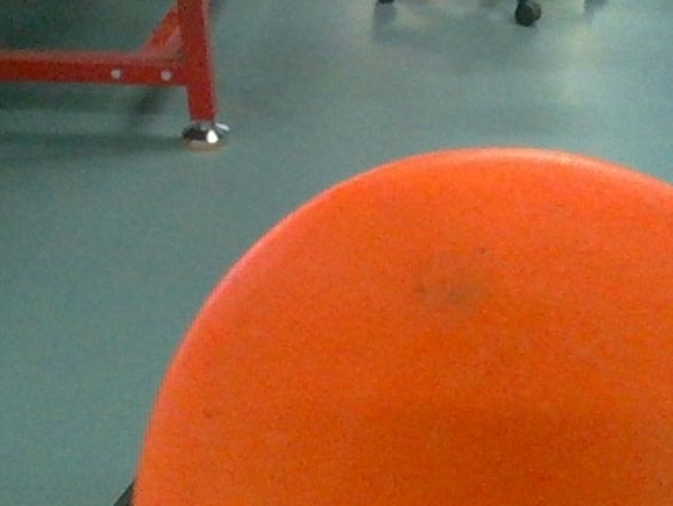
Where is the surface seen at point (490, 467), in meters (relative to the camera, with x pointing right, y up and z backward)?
(0.012, -0.017, -0.066)

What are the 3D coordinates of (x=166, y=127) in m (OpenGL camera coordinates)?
(-0.301, 0.224, -1.472)

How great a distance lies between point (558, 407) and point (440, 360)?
1.0cm

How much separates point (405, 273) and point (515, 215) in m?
0.011

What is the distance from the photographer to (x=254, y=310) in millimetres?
73

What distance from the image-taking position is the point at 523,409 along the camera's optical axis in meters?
0.067

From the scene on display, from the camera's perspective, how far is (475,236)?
7.1 cm

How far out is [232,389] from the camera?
0.071 m

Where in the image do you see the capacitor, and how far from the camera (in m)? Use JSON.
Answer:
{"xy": [543, 438], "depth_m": 0.067}

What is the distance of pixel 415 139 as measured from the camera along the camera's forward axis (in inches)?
56.59

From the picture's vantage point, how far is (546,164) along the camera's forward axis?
7.3cm

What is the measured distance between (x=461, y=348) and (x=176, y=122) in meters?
1.470

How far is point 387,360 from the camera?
70mm

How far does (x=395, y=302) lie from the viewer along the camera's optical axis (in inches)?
2.81
